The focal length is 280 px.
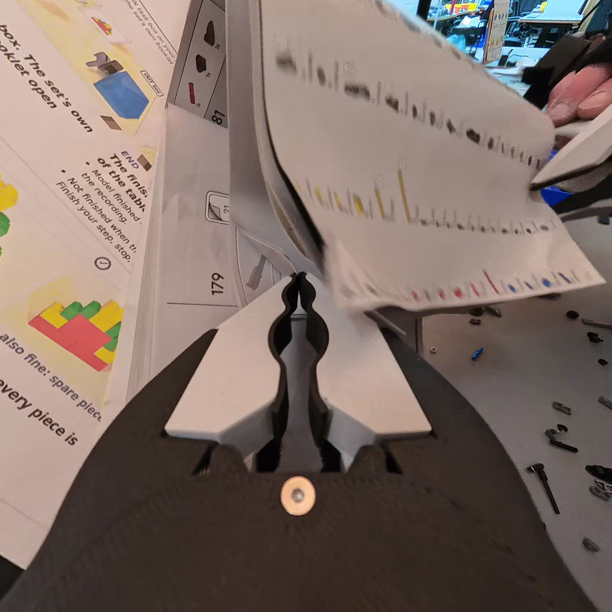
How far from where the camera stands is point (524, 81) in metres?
0.24

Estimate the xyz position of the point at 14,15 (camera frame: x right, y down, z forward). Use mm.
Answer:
(-146, -145, 134)

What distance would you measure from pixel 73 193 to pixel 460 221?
0.617 feet

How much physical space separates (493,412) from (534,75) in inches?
13.18

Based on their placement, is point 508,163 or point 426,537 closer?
point 426,537

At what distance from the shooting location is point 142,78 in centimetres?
17.0

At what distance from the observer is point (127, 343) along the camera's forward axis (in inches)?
5.47

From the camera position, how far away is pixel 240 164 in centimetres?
12.5

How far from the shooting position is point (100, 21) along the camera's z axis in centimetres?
16.0

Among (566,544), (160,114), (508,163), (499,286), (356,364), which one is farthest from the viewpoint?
(566,544)

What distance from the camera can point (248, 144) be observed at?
0.11 metres

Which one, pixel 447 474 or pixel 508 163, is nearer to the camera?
pixel 447 474

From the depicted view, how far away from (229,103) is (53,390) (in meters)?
0.14

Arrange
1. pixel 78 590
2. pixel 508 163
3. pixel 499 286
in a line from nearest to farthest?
pixel 78 590 → pixel 499 286 → pixel 508 163

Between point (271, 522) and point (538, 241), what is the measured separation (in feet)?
0.62

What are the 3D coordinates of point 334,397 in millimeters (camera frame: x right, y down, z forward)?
(7, 24, 72)

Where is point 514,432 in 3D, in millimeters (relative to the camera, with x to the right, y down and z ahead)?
(235, 143, 318)

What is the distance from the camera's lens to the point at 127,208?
150 millimetres

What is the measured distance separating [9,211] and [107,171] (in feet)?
0.15

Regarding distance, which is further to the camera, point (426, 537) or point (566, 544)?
point (566, 544)

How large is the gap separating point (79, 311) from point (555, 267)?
0.25 meters

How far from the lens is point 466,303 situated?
0.383ft

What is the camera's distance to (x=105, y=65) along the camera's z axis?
157 mm
